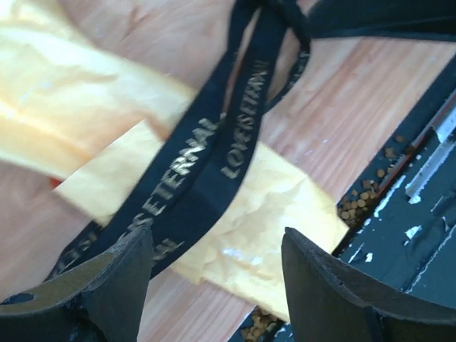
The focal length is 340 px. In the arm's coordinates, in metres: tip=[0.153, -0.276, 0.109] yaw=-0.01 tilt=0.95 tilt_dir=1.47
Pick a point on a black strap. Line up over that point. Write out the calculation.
Black strap: at (180, 198)
Where the gripper would land: (206, 229)
Error right in the image ≈ -0.015 m
Error up in the image ≈ 0.016 m
Image right, in the arm's axes = (cos(yaw), sin(yaw)) = (cos(-0.01), sin(-0.01)) = (1.000, -0.010)
Image up, in the arm's axes = (-sin(yaw), cos(yaw)) = (0.010, 1.000)
Move = error right * image right + error up * image up = -0.015 * (1.000, -0.010) + 0.016 * (0.010, 1.000) = (-0.015, 0.016) m
New position = tip + move = (0.153, -0.276) + (-0.015, 0.016) = (0.138, -0.260) m
Length of the move = sqrt((-0.015)^2 + 0.016^2) = 0.022 m
Lined up before moving (within 0.02 m)? 0.022 >= 0.02, so no
